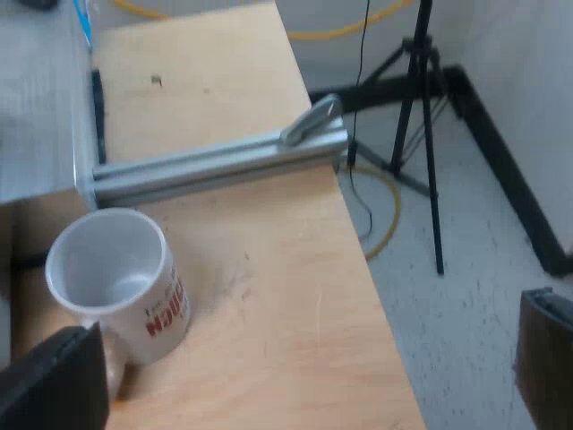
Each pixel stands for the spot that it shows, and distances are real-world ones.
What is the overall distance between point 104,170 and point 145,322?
0.597 feet

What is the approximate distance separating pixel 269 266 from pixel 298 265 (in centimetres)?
2.5

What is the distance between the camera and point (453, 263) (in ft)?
4.448

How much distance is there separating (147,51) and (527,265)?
3.496 ft

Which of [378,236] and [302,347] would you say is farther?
[378,236]

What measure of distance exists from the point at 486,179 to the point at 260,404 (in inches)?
49.45

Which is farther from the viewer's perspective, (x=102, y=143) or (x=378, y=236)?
(x=378, y=236)

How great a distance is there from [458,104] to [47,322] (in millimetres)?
1480

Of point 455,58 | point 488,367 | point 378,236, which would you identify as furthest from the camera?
point 455,58

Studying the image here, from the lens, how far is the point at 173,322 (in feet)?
1.346

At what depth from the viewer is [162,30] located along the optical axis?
0.675m

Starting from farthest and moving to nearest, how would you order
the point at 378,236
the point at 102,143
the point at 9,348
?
the point at 378,236 → the point at 102,143 → the point at 9,348

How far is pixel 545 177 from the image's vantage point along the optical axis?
4.311 feet

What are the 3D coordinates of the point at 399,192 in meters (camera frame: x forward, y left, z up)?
(1.484, -0.286, 0.089)

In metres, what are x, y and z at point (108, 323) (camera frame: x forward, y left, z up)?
(0.361, 0.122, -0.065)

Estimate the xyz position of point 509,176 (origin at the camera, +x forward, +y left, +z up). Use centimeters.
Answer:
(144.7, -56.6, 12.9)

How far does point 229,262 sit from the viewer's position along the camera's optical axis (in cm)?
48.1

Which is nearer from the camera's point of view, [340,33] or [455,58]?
[340,33]

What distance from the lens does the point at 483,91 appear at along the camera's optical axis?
5.031 feet

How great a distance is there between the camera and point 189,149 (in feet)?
1.851

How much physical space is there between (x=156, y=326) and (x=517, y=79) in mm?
1245

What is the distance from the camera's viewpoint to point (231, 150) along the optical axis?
52.1 cm

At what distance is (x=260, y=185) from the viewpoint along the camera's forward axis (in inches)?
20.83
